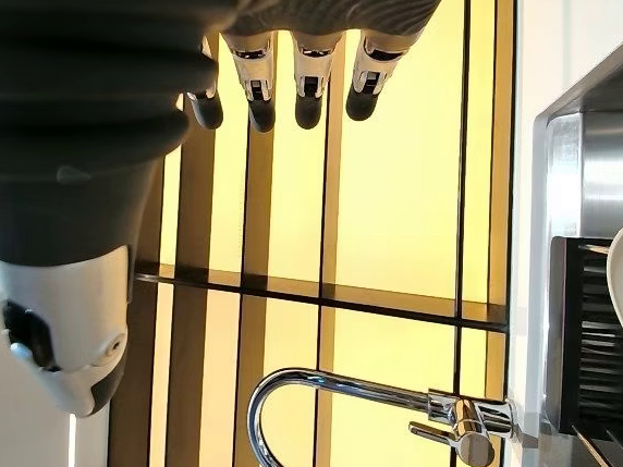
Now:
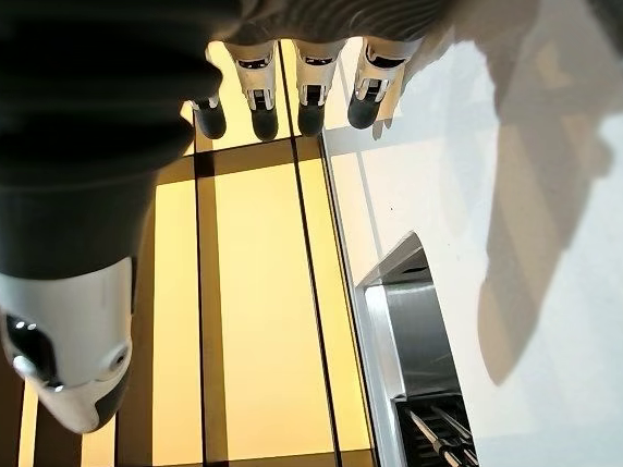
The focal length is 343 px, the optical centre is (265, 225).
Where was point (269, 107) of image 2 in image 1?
moved
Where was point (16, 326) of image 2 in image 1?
on the gripper
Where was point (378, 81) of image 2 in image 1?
moved
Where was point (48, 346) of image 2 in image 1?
on the gripper
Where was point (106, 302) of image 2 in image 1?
on the gripper
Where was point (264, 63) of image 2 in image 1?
moved
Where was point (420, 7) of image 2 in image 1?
on the gripper
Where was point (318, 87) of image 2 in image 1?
moved
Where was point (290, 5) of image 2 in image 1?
on the gripper
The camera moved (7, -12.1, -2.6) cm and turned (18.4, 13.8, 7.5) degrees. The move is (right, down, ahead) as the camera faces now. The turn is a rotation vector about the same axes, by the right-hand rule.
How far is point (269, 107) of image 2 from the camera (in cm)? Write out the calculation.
Same point in image 1: it moved, so can't triangulate
Estimated depth ~ 16.5 cm
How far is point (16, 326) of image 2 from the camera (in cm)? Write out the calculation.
Same point in image 1: it moves with the camera, so can't triangulate
Estimated depth ~ 6.5 cm
